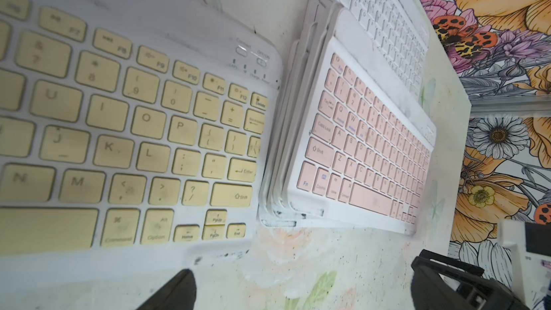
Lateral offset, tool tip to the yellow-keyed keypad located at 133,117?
left 9.0 cm
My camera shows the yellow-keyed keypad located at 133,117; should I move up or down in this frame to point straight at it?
up
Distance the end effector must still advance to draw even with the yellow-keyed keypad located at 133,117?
5.0 cm
